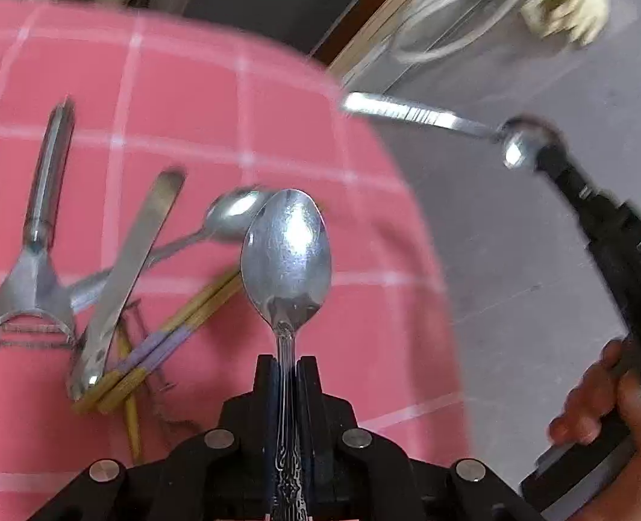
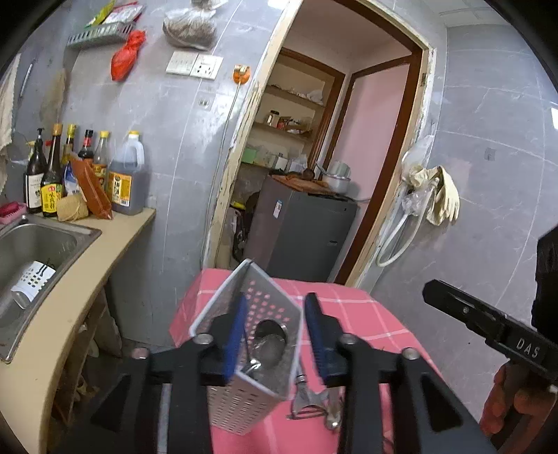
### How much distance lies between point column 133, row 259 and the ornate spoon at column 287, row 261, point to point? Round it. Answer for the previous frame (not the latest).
It's about 12 cm.

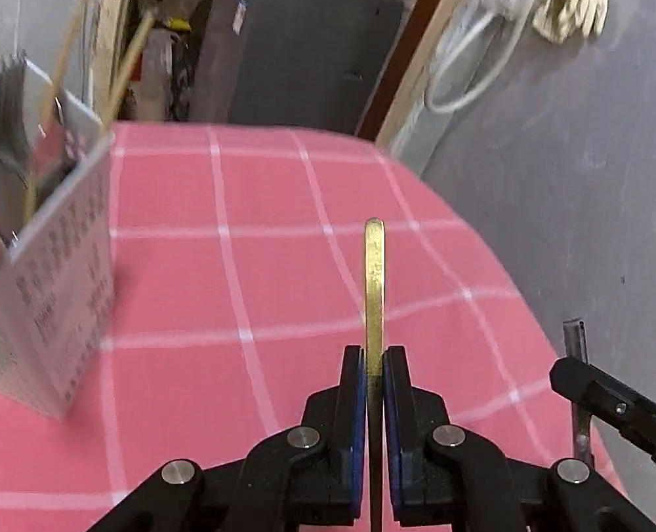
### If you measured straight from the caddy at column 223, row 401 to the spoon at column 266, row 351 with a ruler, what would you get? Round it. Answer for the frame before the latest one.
Approximately 8 cm.

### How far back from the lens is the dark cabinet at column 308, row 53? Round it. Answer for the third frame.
It's about 108 cm away.

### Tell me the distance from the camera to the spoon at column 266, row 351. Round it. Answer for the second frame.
21 cm from the camera.

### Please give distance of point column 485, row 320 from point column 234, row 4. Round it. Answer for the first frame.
The distance is about 105 cm.

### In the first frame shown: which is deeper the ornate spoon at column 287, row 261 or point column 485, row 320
Looks like point column 485, row 320.

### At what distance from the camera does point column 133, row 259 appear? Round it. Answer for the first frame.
It's about 20 cm away.

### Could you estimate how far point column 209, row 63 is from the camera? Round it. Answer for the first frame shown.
Point column 209, row 63 sits about 28 cm away.

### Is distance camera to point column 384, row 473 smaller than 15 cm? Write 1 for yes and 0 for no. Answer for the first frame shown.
1

